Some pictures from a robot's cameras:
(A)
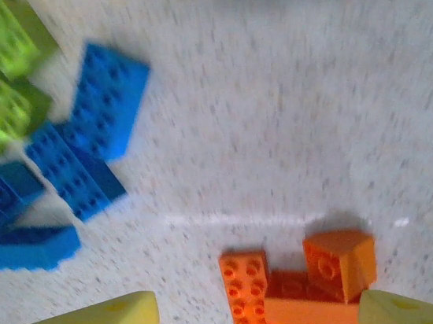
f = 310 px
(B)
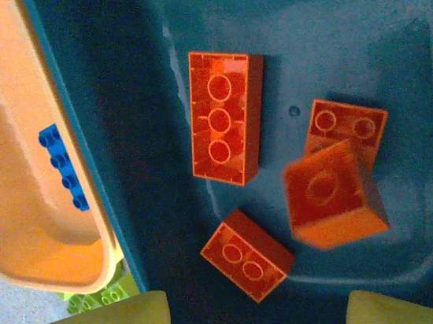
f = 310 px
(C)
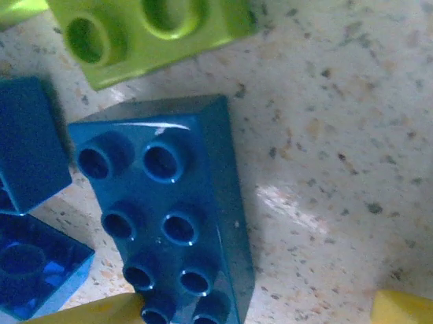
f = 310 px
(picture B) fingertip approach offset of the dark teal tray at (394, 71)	7.8 cm
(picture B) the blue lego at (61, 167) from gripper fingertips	18.1 cm
